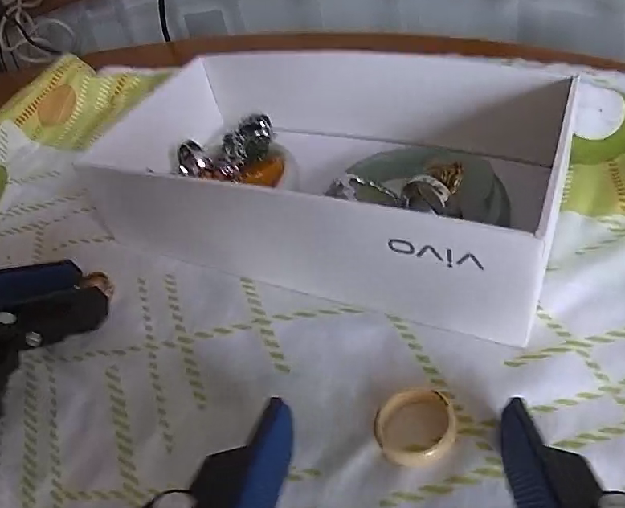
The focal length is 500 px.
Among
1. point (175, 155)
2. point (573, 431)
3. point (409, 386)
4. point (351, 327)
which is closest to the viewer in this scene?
point (573, 431)

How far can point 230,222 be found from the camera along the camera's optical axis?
0.164 meters

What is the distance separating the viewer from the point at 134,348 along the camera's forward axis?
6.85 inches

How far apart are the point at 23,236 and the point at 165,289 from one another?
12.5 centimetres

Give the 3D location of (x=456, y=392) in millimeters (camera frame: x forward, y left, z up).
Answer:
(131, -40, -39)

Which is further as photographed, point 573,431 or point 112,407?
point 112,407

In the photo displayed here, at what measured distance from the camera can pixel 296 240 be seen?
15.3cm

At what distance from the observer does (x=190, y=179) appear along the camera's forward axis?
0.158 meters

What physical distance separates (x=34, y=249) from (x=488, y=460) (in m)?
0.239

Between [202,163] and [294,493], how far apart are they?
0.487ft

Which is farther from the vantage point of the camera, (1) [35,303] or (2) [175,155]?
(2) [175,155]

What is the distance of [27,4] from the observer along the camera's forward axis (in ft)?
1.865

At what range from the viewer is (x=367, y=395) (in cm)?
13.8

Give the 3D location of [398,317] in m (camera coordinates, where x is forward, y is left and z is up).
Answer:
(0.156, -0.027, -0.020)

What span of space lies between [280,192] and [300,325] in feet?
0.152

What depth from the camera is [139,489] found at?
0.133 metres

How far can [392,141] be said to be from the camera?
225 millimetres

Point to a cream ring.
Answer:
(415, 427)
